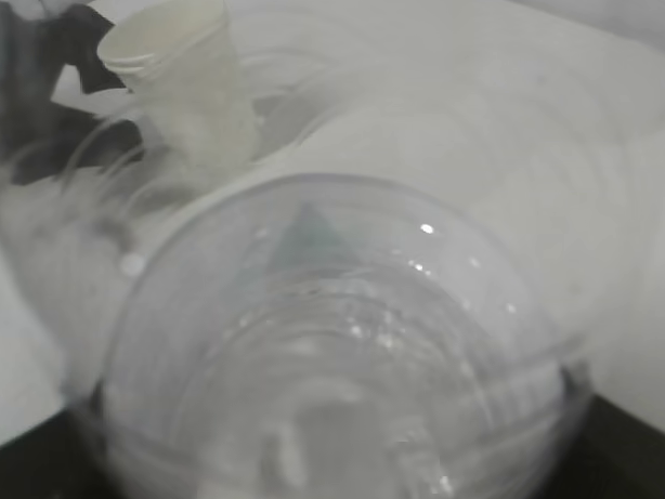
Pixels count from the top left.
need distance pixel (210, 185) to pixel (563, 310)
A: 0.07 m
B: 0.04 m
C: 0.21 m
D: 0.12 m
C
need distance pixel (489, 15) to pixel (543, 86)
A: 0.36 m
B: 0.11 m
C: 0.20 m
B
need distance pixel (618, 113) to pixel (432, 35)
A: 0.25 m
B: 0.16 m
B
Find which of pixel (210, 185) and pixel (618, 113) lies farther from the camera.
A: pixel (210, 185)
B: pixel (618, 113)
A
